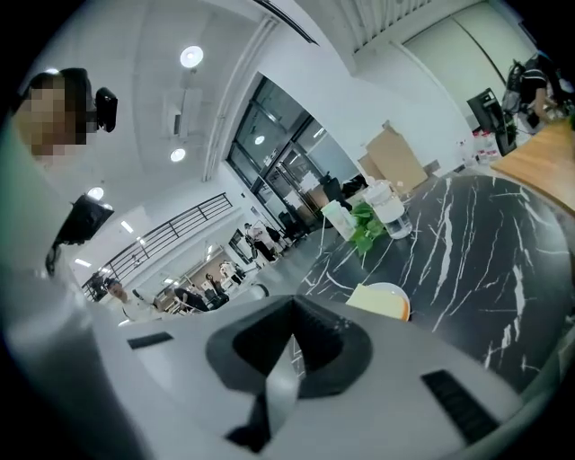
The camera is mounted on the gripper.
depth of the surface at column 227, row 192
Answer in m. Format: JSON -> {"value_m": 5.23}
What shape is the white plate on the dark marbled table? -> Round
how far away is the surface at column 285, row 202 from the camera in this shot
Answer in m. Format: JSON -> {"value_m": 4.44}
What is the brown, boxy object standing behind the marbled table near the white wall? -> It is a cardboard box.
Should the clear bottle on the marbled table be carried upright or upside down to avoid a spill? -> Upright
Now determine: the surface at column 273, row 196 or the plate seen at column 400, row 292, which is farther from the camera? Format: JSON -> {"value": "surface at column 273, row 196"}
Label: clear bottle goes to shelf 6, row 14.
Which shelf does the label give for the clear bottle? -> Shelf 6
